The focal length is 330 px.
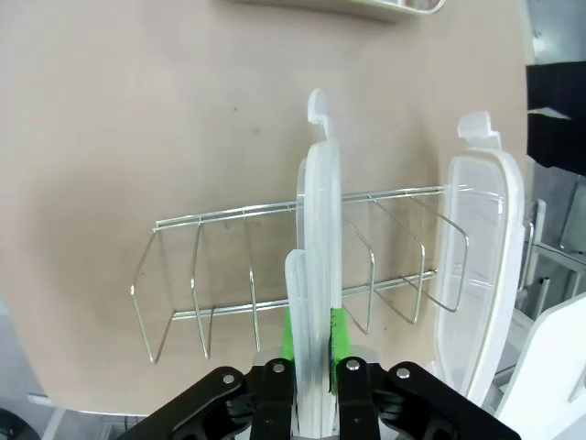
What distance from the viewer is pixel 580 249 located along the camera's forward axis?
1.550 m

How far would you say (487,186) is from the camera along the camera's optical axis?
196 mm

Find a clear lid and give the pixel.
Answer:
[322,211]

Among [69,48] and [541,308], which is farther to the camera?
[541,308]

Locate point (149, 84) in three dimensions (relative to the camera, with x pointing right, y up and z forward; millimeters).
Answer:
(-113, 113, 230)

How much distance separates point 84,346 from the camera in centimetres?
27.9

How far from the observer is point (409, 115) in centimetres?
27.4

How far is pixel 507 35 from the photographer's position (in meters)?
0.266

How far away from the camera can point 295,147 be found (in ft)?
0.868

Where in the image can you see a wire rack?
(239, 214)

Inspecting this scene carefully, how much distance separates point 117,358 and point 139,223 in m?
0.149

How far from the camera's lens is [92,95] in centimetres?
22.3

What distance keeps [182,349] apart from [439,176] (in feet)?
0.978

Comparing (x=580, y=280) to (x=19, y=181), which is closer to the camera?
(x=19, y=181)

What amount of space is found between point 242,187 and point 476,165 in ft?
0.592

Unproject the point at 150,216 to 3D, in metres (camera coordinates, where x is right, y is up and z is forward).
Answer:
(-0.118, 0.009, 0.259)

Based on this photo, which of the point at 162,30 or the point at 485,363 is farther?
the point at 162,30

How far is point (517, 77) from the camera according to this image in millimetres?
281

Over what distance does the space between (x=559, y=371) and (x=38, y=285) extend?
84.8cm
